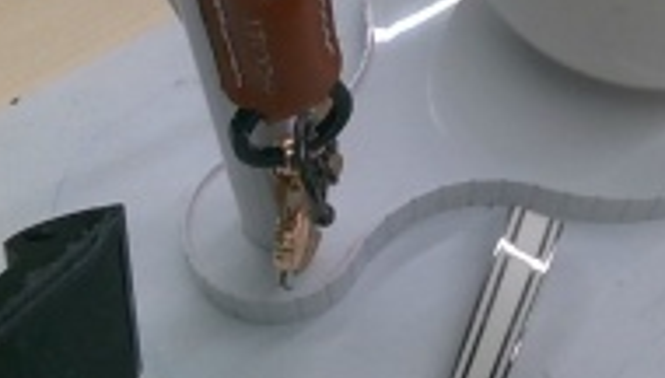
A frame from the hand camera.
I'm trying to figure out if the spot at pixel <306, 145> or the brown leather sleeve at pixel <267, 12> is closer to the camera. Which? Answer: the brown leather sleeve at pixel <267, 12>
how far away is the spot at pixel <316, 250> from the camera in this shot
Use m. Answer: 0.234 meters
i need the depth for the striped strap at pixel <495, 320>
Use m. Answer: 0.220 meters
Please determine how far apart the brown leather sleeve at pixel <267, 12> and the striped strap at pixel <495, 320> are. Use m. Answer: 0.128 meters
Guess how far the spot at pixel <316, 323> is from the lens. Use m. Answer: 0.237 meters
